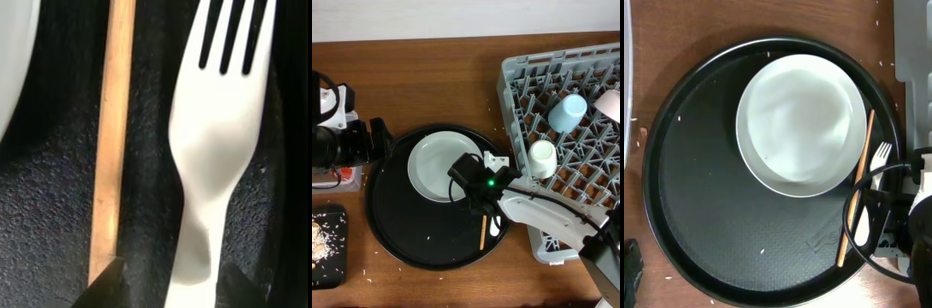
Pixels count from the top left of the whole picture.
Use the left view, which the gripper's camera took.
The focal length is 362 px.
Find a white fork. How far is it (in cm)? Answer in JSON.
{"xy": [221, 114], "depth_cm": 10.1}
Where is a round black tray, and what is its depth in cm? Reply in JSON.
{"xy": [38, 230], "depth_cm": 11.1}
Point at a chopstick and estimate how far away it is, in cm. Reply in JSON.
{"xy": [112, 114], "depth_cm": 10.2}
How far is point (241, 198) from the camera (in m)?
0.11
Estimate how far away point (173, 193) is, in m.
0.11
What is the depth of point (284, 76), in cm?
10.3
